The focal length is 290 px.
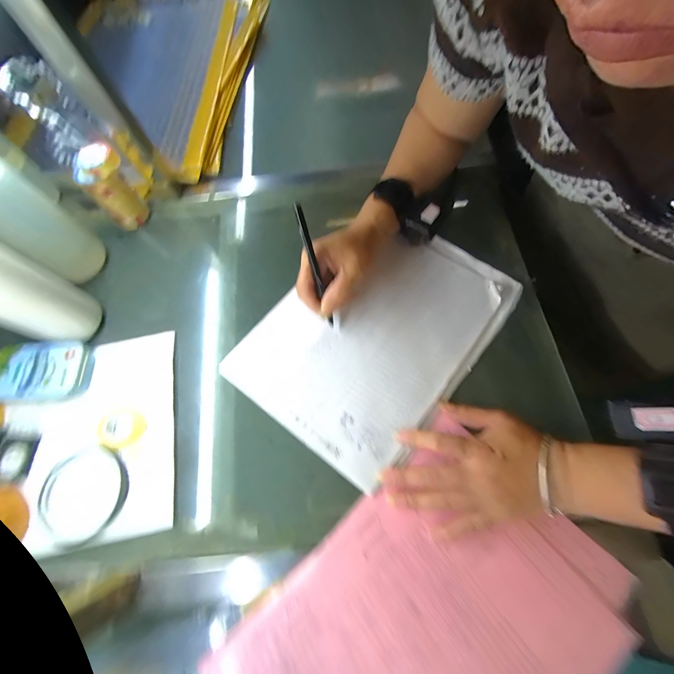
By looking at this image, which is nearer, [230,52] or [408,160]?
[408,160]

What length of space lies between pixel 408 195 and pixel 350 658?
0.464 m

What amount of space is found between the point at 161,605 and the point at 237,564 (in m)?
0.073

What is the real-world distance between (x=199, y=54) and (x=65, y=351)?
66.9cm

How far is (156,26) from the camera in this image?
25.19 inches

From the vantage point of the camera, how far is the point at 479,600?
0.258 meters

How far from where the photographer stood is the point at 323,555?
0.275m

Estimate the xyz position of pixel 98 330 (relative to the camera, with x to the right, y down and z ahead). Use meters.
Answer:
(-0.312, -0.008, 0.386)

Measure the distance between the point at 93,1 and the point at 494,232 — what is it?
3.632 feet

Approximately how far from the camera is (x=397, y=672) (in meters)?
0.238

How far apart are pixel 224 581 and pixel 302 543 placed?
3.07 inches

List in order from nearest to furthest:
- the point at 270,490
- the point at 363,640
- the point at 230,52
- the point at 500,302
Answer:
the point at 363,640 < the point at 270,490 < the point at 500,302 < the point at 230,52

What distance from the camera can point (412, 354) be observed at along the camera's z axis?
33.8cm

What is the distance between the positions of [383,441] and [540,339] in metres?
0.357

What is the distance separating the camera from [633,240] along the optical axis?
311 millimetres

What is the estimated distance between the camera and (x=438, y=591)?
261 millimetres

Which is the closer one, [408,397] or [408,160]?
[408,397]

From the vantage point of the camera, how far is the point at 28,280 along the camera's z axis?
0.302 meters

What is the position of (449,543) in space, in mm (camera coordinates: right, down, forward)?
(104, 191, 273)

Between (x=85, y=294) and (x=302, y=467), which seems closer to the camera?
(x=302, y=467)

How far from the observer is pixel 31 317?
0.316 m

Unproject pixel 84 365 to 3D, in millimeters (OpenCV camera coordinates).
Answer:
(-296, 34, 345)

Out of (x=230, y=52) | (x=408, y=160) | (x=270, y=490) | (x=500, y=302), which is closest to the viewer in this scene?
(x=270, y=490)
